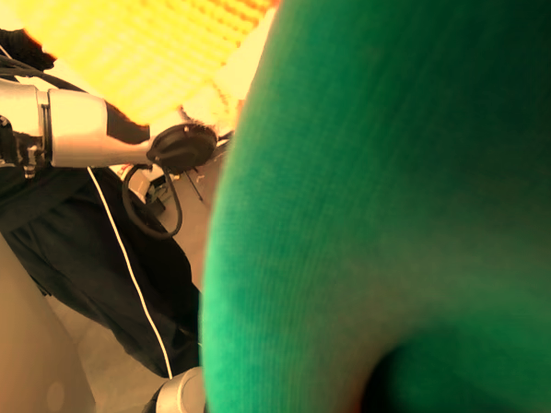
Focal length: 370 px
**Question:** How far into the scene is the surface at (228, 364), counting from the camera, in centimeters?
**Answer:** approximately 5.8 centimeters

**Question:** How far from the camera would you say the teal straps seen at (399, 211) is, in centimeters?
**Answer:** approximately 5.3 centimeters

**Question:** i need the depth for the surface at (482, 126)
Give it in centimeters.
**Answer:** approximately 4.9 centimeters

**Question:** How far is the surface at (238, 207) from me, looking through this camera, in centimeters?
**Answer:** approximately 5.2 centimeters

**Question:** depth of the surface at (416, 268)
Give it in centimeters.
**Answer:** approximately 5.6 centimeters

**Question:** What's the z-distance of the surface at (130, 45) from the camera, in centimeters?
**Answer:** approximately 8.8 centimeters

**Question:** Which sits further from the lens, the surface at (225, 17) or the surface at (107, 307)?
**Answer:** the surface at (107, 307)

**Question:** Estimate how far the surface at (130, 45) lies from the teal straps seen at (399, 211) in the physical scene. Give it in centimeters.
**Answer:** approximately 7.6 centimeters

